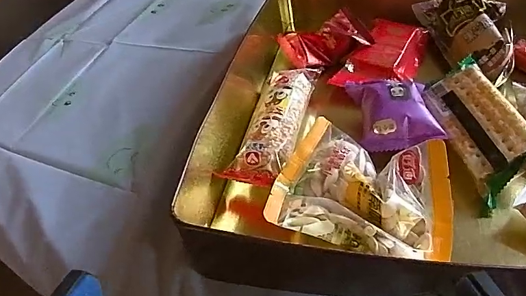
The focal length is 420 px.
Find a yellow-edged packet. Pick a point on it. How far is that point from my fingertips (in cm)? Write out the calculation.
Where the fingertips would meet: pixel (274, 259), depth: about 13.1 cm
Yellow-edged packet: pixel (327, 192), depth: about 21.9 cm
Forward = object depth - fingertip depth = 21.9 - 13.1 = 8.8 cm
Right of the fingertips: about 2.8 cm
Down from the fingertips: about -1.2 cm
Total distance = sqrt(forward^2 + right^2 + down^2) = sqrt(8.8^2 + 2.8^2 + (-1.2)^2) = 9.3 cm
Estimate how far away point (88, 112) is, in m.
0.345
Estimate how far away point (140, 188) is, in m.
0.277
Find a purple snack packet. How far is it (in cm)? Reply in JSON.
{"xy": [400, 121], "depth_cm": 25.0}
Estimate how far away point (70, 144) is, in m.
0.319
